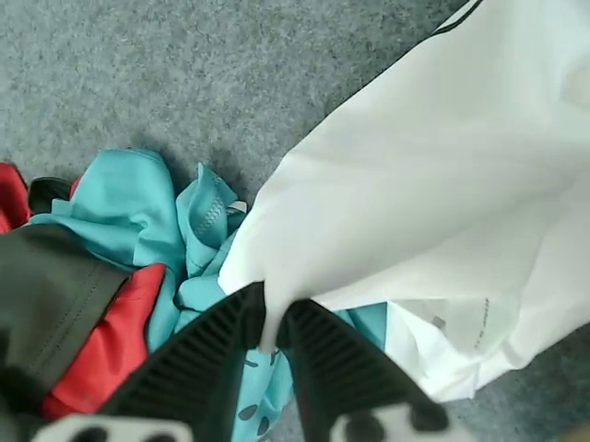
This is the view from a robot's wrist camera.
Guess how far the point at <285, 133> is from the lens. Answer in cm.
23.9 cm, roughly.
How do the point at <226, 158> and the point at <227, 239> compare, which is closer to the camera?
The point at <227, 239> is nearer.
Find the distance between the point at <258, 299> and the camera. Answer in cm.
Somewhere near 12.2 cm.
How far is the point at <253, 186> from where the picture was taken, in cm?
About 24.8 cm from the camera.
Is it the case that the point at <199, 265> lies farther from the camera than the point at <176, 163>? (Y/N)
N
